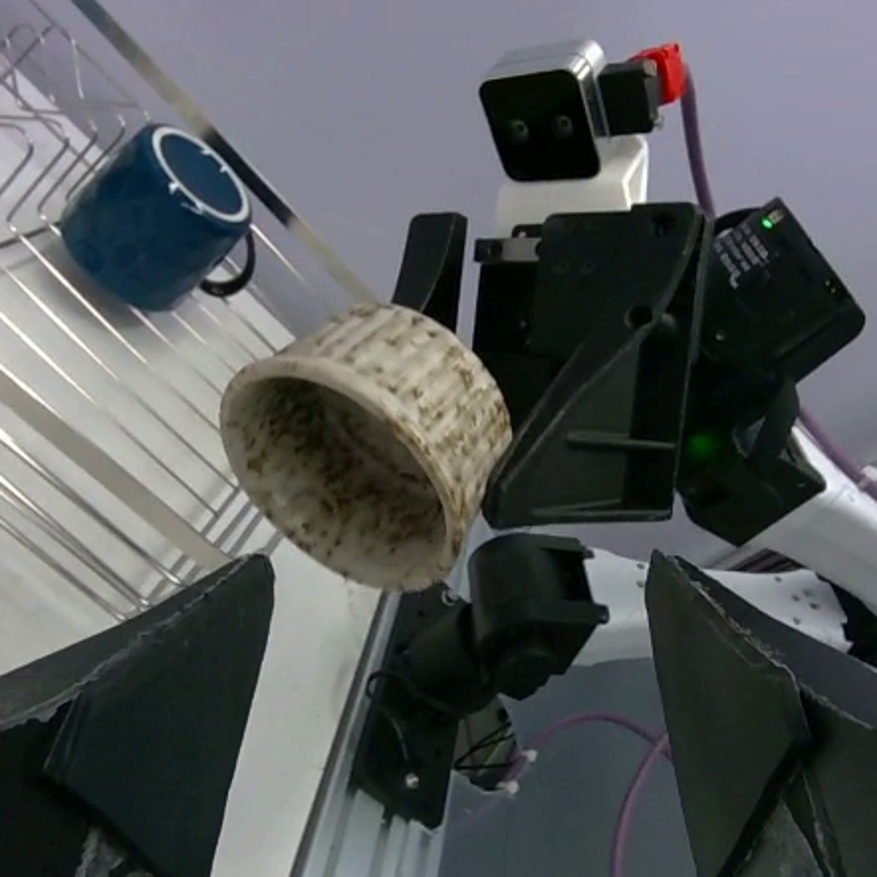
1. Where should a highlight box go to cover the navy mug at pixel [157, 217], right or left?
left
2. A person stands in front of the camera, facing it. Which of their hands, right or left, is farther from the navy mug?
left
